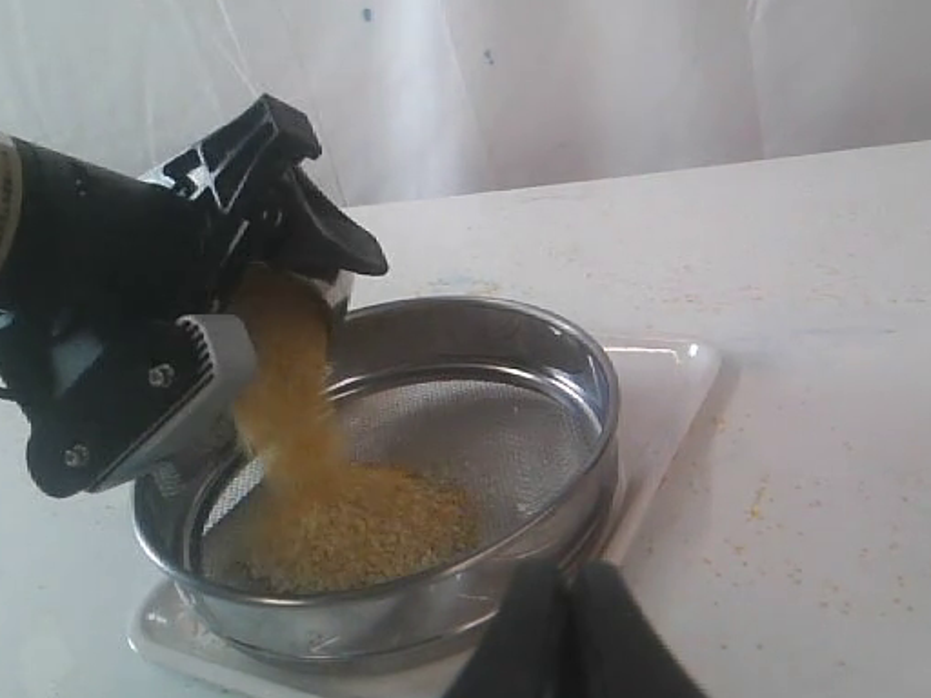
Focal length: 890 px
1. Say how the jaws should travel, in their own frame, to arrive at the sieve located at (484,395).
0.033 m left, 0.091 m down, 0.340 m forward
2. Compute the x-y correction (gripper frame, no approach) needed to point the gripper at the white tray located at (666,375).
0.061 m right, 0.080 m down
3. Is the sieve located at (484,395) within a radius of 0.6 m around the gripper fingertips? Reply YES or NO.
YES
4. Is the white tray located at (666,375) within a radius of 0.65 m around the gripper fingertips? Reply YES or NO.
YES
